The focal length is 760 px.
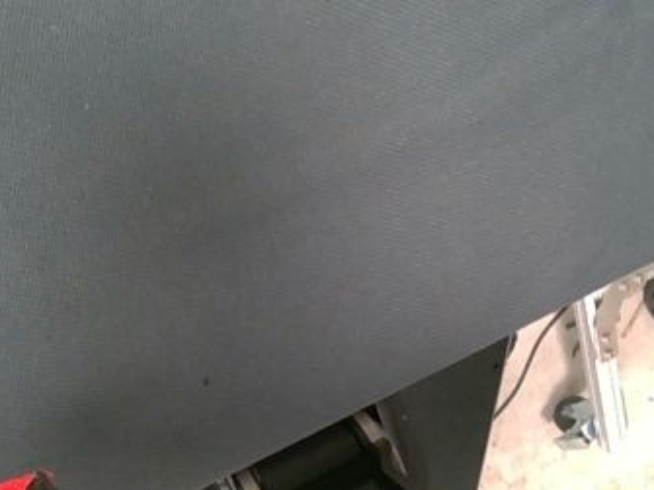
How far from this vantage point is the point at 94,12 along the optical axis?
0.157 metres

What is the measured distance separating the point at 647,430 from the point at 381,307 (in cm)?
141.3

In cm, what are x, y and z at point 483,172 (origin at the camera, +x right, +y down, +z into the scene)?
(4.0, -1.8, 19.7)

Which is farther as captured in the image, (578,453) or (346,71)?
(578,453)

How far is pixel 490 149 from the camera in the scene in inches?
7.73

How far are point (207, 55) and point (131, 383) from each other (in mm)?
76

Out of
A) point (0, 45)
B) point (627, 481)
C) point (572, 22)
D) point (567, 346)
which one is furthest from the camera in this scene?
point (627, 481)

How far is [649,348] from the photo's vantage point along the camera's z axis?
4.497 ft

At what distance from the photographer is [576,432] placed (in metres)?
1.308

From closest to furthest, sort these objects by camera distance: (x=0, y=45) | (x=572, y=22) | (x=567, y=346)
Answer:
(x=0, y=45) → (x=572, y=22) → (x=567, y=346)

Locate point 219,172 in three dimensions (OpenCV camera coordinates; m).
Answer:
(-0.024, -0.016, 0.173)

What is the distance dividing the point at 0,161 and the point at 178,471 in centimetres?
8.4

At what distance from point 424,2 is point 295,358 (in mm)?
90

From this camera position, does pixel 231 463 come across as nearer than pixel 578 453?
Yes

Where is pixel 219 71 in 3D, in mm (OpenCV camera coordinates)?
(-23, -37, 168)

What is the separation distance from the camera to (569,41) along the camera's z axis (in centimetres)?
19.7

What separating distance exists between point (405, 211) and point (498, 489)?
1.258 m

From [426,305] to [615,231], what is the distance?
0.203ft

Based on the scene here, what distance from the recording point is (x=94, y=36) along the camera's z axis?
0.158m

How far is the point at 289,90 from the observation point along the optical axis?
0.175 meters

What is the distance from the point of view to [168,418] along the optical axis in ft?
0.597

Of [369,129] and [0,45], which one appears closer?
[0,45]

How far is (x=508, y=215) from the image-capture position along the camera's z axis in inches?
7.98
